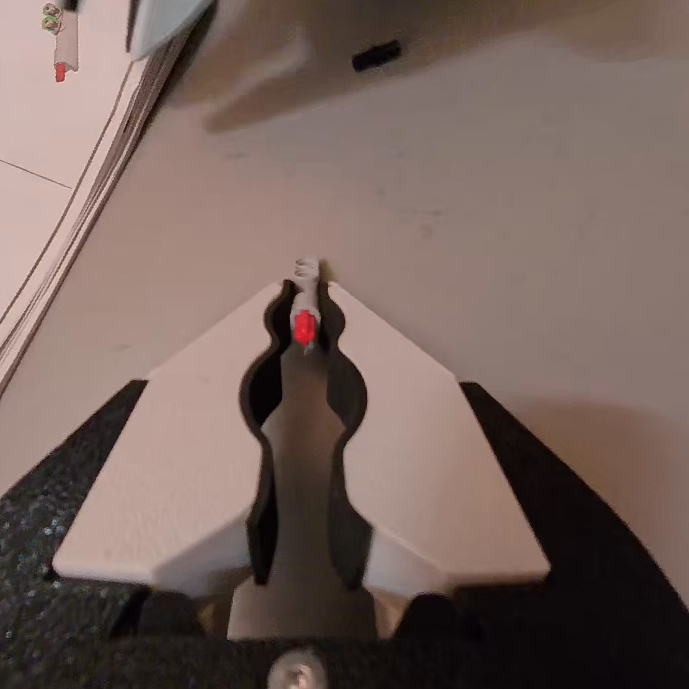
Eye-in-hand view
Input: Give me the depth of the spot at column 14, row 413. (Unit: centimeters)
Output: 14.8
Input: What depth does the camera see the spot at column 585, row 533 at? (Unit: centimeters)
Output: 7.2
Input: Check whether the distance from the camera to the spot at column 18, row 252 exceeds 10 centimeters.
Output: yes
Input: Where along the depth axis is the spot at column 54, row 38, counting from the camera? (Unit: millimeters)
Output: 164
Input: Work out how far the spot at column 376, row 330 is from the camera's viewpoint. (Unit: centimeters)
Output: 11.2
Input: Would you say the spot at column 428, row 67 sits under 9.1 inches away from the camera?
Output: yes
